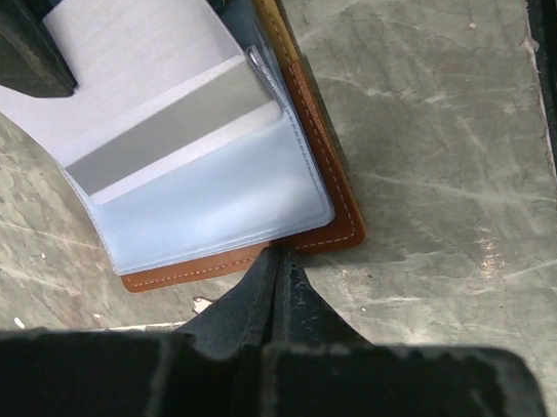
Which has the lower depth value, the spot at 282,326 or the spot at 222,89?
The spot at 282,326.
Depth comparison between the spot at 523,162 and the spot at 434,254: which is farther?
The spot at 434,254.
How far are the spot at 434,254 and the spot at 222,89 from each other in millimetres?
~79 mm.
Which of the spot at 63,248 and the spot at 378,75 is at the greater distance from the camera?
The spot at 63,248.
what is distance of the spot at 541,171 to the camera
Use millimetres.
~111 mm.
How far is the spot at 523,162 located from the spot at 282,326 in millimetres?
~77 mm.
